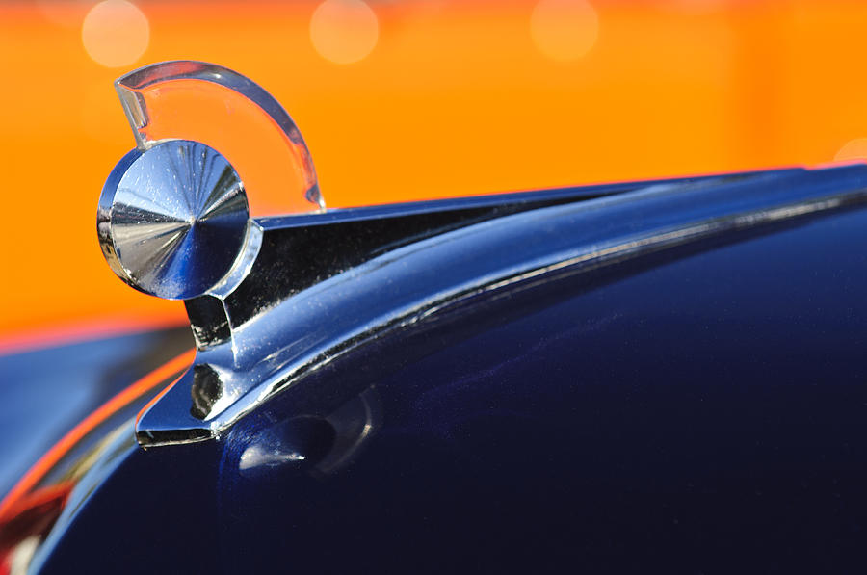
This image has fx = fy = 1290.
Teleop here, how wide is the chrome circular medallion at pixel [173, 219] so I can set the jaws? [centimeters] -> 5.1 centimeters
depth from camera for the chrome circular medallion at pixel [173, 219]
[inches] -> 16.5 inches
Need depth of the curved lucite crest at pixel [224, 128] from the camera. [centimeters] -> 45.8 centimeters
